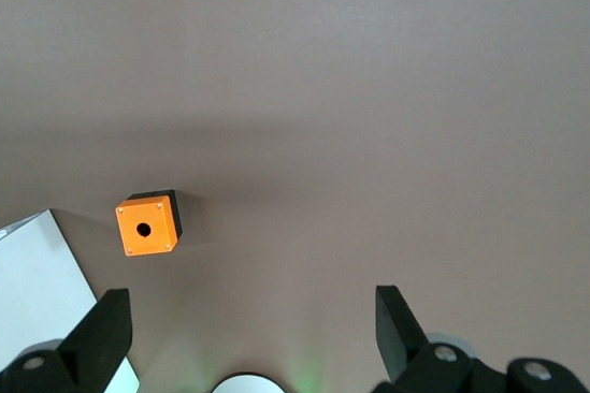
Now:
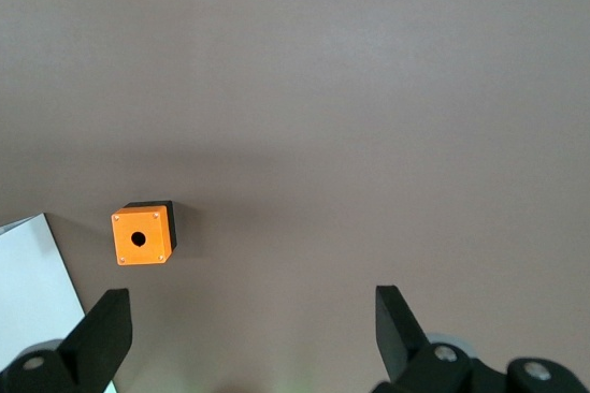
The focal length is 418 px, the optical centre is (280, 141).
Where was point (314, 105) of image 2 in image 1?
[309, 87]
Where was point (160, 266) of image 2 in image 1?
[167, 254]
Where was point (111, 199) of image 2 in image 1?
[115, 190]
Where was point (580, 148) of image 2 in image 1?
[580, 114]
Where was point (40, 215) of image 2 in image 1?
[46, 211]
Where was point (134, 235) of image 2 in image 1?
[140, 226]
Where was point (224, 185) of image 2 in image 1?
[224, 171]
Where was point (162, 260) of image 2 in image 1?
[169, 248]
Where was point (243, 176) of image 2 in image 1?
[243, 161]
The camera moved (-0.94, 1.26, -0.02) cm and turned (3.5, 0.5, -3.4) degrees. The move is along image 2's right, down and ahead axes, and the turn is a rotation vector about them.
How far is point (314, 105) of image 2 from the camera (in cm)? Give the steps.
Match in image 1: (309, 87)
Lens distortion: small
Corrected for the turn = (309, 87) rotated by (-3.5, -0.5, 3.4) degrees = (308, 114)
Shift in y = 114 − 105 = 9 px, too small to triangulate
Depth ≈ 62.4 cm
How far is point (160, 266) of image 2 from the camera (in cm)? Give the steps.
Match in image 1: (167, 254)
Lens distortion: small
Corrected for the turn = (167, 254) rotated by (-3.5, -0.5, 3.4) degrees = (154, 275)
Shift in y = 275 − 266 = 9 px, too small to triangulate
Depth ≈ 66.8 cm
